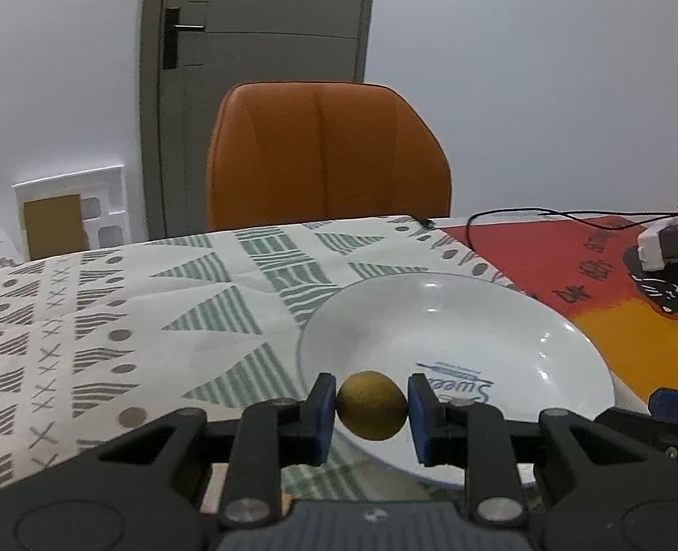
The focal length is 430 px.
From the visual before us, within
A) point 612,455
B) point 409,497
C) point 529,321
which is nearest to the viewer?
point 612,455

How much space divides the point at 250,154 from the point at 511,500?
65.8cm

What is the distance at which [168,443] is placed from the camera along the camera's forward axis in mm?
78

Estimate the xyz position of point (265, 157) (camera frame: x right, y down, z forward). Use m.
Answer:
(-0.121, -0.192, 0.680)

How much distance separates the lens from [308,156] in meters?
0.75

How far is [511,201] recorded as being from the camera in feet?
3.43

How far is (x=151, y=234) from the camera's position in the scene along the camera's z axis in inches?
62.26

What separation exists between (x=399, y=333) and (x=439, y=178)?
0.55 metres

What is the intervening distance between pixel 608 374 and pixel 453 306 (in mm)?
134

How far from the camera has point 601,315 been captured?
384mm

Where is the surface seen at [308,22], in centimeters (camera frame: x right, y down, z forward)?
(-13.2, -96.2, 144.5)

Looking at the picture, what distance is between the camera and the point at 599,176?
2.542 feet

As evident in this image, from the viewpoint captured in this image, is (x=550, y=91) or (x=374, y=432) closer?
(x=374, y=432)

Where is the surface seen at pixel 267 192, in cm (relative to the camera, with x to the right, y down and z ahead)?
(-11.6, -13.4, 68.3)

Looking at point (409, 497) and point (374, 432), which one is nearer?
point (374, 432)

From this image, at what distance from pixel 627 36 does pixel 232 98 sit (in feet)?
2.52

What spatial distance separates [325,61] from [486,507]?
1.73m

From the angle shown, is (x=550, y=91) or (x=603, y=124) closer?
(x=603, y=124)

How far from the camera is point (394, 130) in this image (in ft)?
2.61

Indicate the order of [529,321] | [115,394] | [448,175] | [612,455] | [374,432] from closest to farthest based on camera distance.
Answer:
[612,455]
[374,432]
[115,394]
[529,321]
[448,175]

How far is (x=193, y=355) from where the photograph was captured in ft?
0.95

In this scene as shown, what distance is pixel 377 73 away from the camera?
1.54m

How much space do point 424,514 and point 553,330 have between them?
27.9 centimetres
